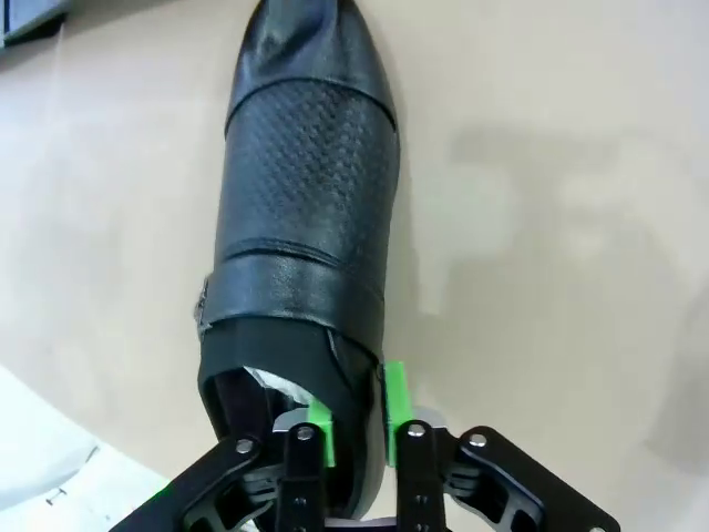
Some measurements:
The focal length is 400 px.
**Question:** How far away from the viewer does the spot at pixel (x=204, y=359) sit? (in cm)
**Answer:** Roughly 12.7 cm from the viewpoint.

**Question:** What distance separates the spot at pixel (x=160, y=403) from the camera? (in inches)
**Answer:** The depth is 11.4 in.

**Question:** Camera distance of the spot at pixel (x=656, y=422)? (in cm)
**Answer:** Depth: 17.8 cm.

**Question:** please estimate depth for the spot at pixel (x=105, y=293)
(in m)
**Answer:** It's 0.280 m away.

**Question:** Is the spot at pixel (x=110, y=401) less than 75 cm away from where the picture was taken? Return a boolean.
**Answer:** True

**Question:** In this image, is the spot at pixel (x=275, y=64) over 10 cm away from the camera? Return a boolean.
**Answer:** True

